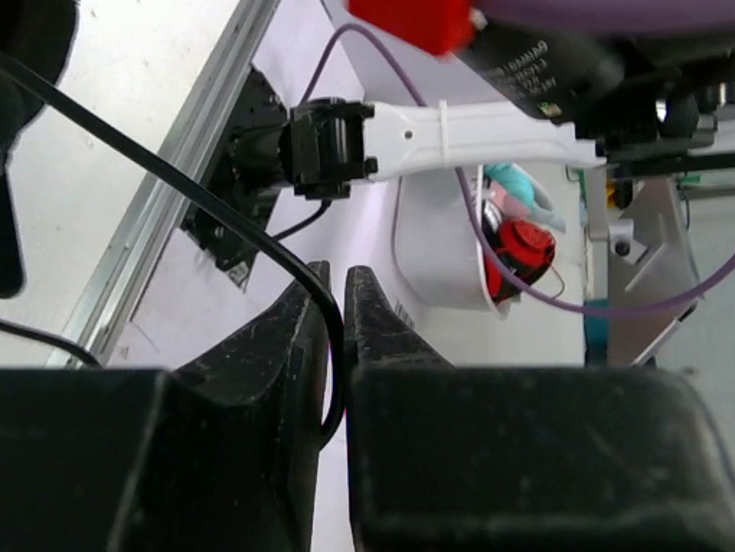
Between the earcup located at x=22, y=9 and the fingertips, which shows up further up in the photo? The earcup located at x=22, y=9
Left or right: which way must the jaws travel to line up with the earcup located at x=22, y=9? Left
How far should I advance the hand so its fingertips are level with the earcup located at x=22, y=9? 119 mm
